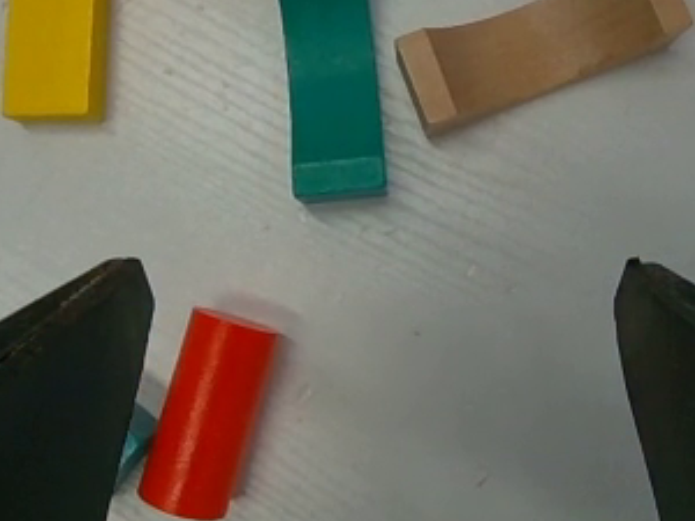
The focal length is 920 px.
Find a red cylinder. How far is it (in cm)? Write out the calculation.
Pixel: (195, 457)
Edge pixels: (178, 516), (237, 321)
Size in pixels = √((237 − 178)² + (516 − 321)²) = 204 px
Real size ≈ 5.0 cm
Distance from the camera = focal length × real size / size in pixels = 920 × 5.0 / 204 = 22.5 cm
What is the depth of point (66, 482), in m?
0.11
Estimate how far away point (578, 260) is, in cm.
25.2
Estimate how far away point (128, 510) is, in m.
0.25
